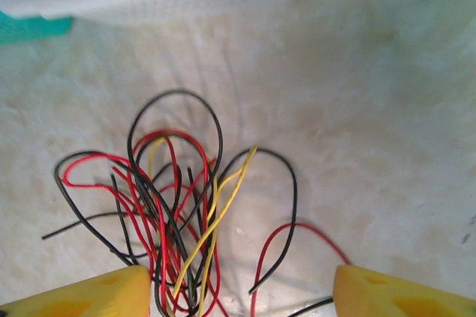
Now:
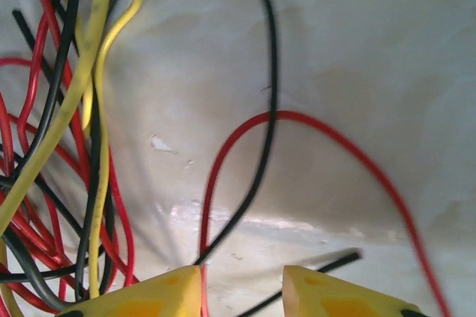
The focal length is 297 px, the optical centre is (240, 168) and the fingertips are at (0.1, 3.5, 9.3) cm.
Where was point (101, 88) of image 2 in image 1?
[217, 201]
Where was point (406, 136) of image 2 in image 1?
[356, 240]
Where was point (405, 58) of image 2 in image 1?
[353, 205]
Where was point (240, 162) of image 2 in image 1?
[277, 244]
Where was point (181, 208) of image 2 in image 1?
[245, 265]
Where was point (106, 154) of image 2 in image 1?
[215, 233]
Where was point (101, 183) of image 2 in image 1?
[211, 247]
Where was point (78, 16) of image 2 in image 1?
[215, 174]
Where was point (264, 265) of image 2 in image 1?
[285, 302]
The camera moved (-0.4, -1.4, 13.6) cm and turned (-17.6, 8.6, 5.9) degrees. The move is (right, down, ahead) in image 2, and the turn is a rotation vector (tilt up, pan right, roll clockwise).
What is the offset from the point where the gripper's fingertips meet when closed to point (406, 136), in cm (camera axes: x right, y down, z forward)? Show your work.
Match in image 1: (356, 240)
Lens distortion: small
With the camera's turn undone = (356, 240) rotated by (17.6, -8.6, -5.9) degrees = (307, 137)
Shift in x = 307 - 406 = -99 px
Pixels from centre = 307 - 240 = 67 px
Depth = (focal length * move right - pixels from centre * move ahead) / shift = (297 * (-0.4) - 67 * 13.6) / (-99) = (-118.8 - 911.2) / (-99) = -1030 / (-99) = 10.4 cm
Right of the camera = (x - centre x) * depth / focal length = (406 - 240) * 10.4 / 297 = 5.8 cm
Down from the camera = (y - centre y) * depth / focal length = (136 - 168) * 10.4 / 297 = -1.1 cm
Offset = (right, down, depth) - fingertips = (5.8, -1.1, 10.4) - (0.1, 3.5, 9.3) = (5.7, -4.6, 1.1) cm
Would closing now pinch that exact spot? no
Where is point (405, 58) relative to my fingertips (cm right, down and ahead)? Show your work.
Match in image 1: (353, 205)
Lens distortion: small
With the camera's turn undone = (353, 205) rotated by (17.6, -8.6, -5.9) degrees = (304, 104)
Shift in x = 304 - 405 = -101 px
Pixels from centre = 304 - 240 = 64 px
Depth = (focal length * move right - pixels from centre * move ahead) / shift = (297 * (-0.4) - 64 * 13.6) / (-101) = (-118.8 - 870.4) / (-101) = -989.2 / (-101) = 9.8 cm
Right of the camera = (x - centre x) * depth / focal length = (405 - 240) * 9.8 / 297 = 5.4 cm
Down from the camera = (y - centre y) * depth / focal length = (58 - 168) * 9.8 / 297 = -3.6 cm
Offset = (right, down, depth) - fingertips = (5.4, -3.6, 9.8) - (0.1, 3.5, 9.3) = (5.3, -7.1, 0.5) cm
Would closing now pinch that exact spot? no
